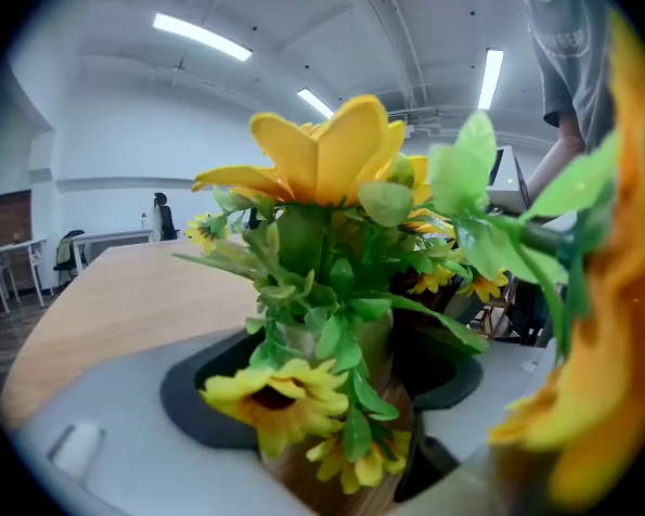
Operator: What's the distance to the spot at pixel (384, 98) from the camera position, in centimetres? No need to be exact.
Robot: about 234 centimetres
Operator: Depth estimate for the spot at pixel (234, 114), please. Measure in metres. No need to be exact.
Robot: about 2.28 metres
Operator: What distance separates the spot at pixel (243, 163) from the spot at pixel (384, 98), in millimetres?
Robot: about 3235 millimetres
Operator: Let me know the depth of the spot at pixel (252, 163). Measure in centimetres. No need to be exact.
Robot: about 296 centimetres
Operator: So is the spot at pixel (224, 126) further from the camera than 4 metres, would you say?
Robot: no
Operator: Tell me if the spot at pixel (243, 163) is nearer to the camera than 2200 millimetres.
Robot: no
